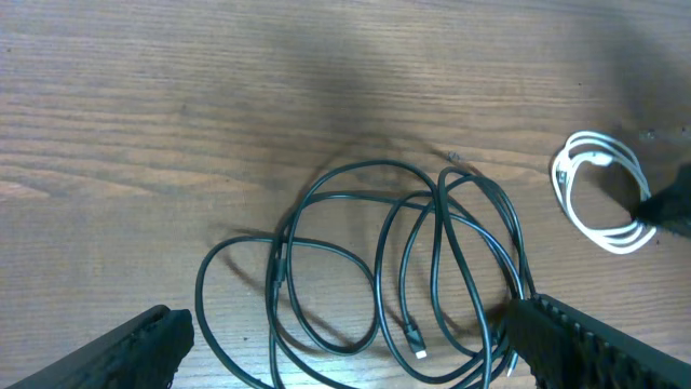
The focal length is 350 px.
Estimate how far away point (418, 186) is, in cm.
31.3
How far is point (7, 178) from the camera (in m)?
0.262
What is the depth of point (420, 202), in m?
0.310
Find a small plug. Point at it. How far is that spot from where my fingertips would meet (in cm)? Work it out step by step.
Where the fingertips would meet: pixel (344, 319), depth ≈ 9.5 cm
Small plug: pixel (414, 335), depth ≈ 27.9 cm
Forward = object depth - fingertip depth = 27.9 - 9.5 = 18.4 cm
Right of the fingertips ≈ 5.3 cm
Down from the fingertips ≈ 7.8 cm
Distance = √(forward² + right² + down²) = √(18.4² + 5.3² + 7.8²) = 20.7 cm
